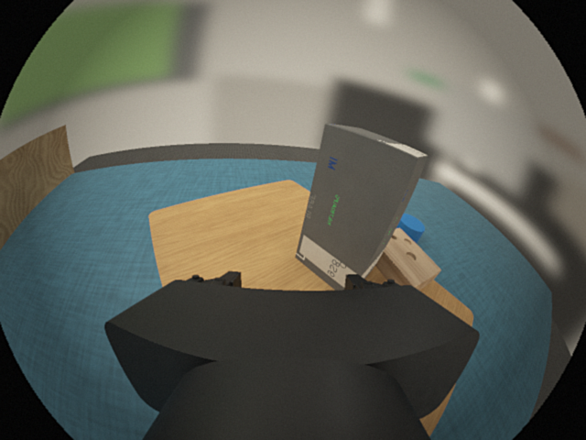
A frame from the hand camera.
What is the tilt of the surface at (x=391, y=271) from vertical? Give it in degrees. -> 0
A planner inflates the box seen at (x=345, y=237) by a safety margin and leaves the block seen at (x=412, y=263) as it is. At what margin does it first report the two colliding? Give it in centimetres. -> 0.8
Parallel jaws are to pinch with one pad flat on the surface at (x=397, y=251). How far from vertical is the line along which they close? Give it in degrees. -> 0
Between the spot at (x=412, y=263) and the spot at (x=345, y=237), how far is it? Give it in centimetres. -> 10.9
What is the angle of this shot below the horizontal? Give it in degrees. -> 34
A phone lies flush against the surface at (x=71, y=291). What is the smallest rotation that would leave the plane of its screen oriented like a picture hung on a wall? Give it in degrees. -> 90
